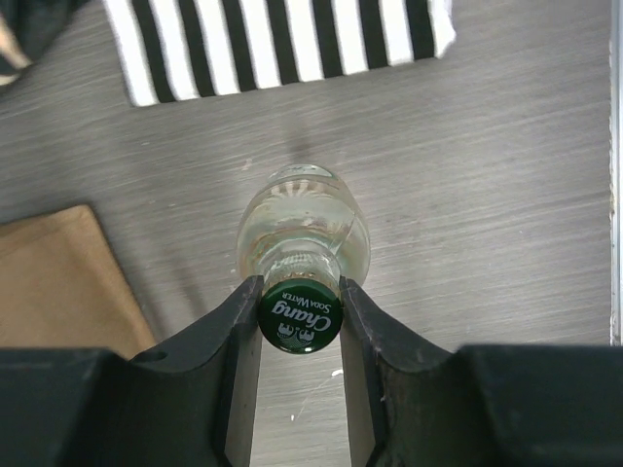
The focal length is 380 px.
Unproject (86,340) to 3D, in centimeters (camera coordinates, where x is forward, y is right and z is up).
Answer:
(33.1, -19.2, -8.9)

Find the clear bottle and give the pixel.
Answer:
(304,219)

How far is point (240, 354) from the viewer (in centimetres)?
7.4

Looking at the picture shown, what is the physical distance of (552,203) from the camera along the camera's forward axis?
0.36 m

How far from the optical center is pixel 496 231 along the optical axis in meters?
0.37

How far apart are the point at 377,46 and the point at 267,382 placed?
0.36m

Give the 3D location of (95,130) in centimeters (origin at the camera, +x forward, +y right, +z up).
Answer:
(36.9, -20.5, 10.4)

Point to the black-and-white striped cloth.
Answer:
[283,44]

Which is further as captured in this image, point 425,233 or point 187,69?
point 425,233

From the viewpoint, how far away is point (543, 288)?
1.251 feet

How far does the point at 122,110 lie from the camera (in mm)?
361

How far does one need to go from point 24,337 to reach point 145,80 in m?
0.23

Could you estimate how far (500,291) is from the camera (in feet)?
1.27

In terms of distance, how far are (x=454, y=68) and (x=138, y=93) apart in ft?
0.92

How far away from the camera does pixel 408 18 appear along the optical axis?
31.0 cm

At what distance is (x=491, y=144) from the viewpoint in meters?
0.35

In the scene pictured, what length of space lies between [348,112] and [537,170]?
0.18 metres

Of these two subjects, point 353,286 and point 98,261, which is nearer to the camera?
point 353,286
